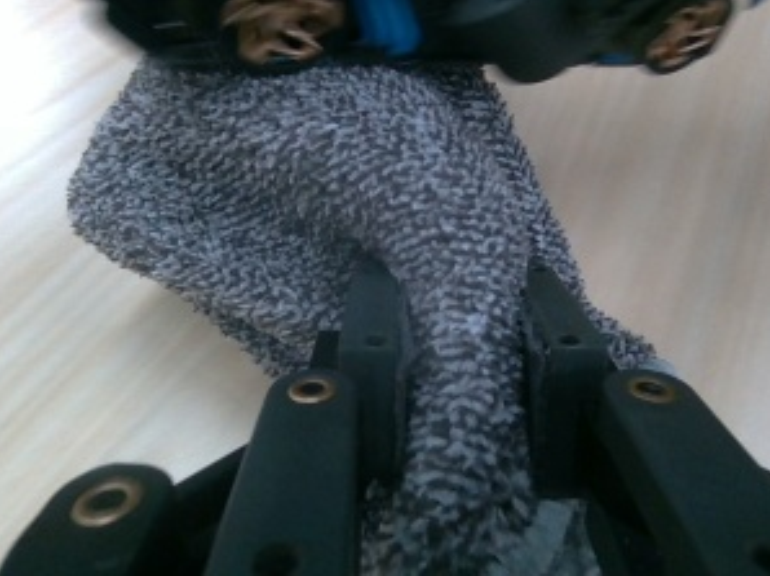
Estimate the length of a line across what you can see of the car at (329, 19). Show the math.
Physical size ≈ 11.5 cm
Edge pixels: (107, 19), (729, 19)
Apparent size = 729 - 107 = 622 px
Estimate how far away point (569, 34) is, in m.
0.099
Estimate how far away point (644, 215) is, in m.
0.200
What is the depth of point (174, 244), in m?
0.101
